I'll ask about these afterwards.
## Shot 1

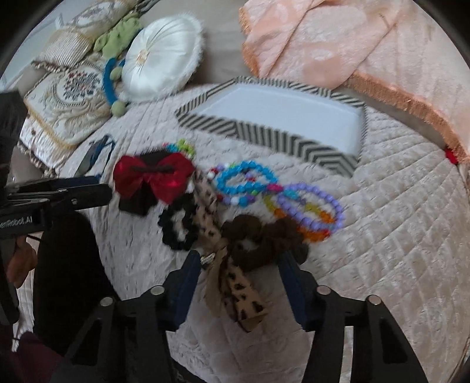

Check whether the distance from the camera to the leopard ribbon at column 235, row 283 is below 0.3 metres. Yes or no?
yes
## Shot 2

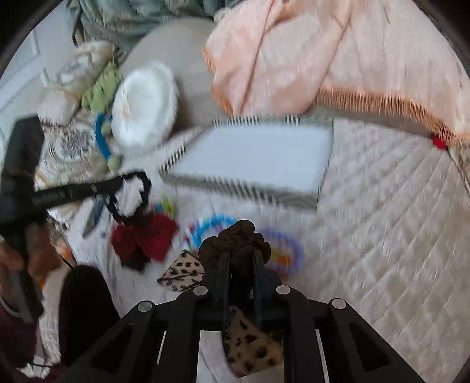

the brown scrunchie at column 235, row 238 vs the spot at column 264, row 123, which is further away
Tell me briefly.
That would be the spot at column 264, row 123.
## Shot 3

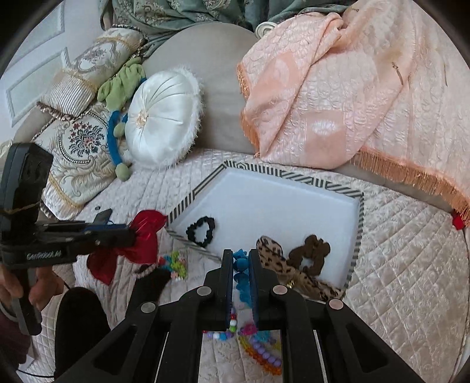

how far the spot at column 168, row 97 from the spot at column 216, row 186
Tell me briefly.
Best guess: 0.331 metres.
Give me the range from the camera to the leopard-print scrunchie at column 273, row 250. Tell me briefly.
0.235 metres, roughly.
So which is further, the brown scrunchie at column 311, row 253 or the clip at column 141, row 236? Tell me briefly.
I'd go with the brown scrunchie.
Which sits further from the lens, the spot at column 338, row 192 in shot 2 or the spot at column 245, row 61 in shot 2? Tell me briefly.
It would be the spot at column 245, row 61 in shot 2.
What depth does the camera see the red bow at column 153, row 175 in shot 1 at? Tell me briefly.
Around 0.195 metres.
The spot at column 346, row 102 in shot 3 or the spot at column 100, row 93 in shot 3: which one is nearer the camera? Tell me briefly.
It looks like the spot at column 346, row 102 in shot 3 is nearer.
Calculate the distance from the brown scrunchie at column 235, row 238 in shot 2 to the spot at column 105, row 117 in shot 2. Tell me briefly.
Somewhere around 0.918 metres.
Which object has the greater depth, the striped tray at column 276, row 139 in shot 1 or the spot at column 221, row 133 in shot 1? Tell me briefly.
Farther: the spot at column 221, row 133 in shot 1
